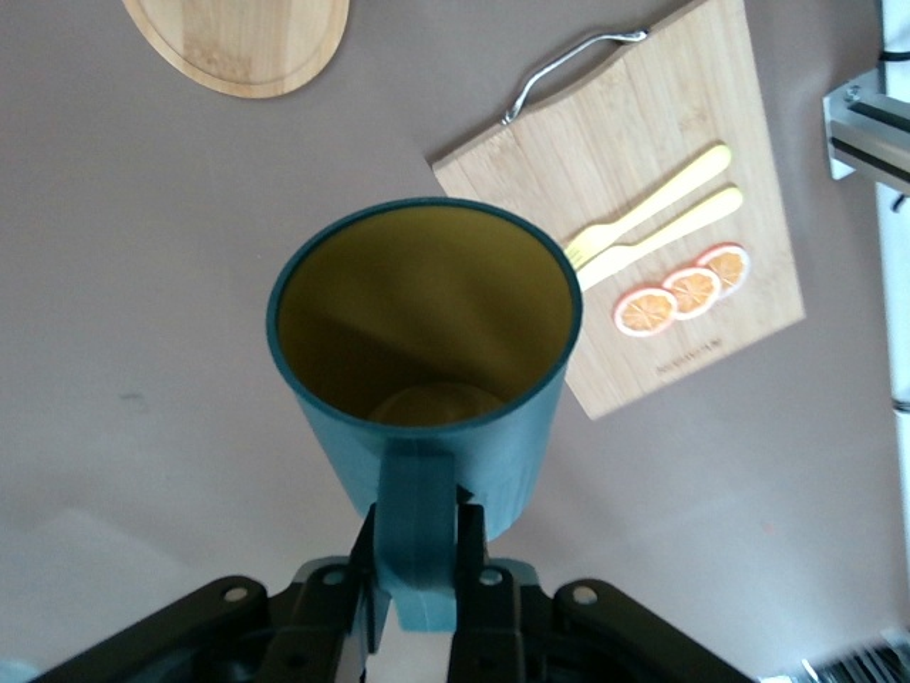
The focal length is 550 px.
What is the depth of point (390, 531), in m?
0.116
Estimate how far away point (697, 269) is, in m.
0.492
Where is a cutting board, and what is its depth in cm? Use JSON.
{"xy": [583, 155], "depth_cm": 42.0}
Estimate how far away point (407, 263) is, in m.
0.176
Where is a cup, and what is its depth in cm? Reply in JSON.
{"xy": [424, 320], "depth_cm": 19.4}
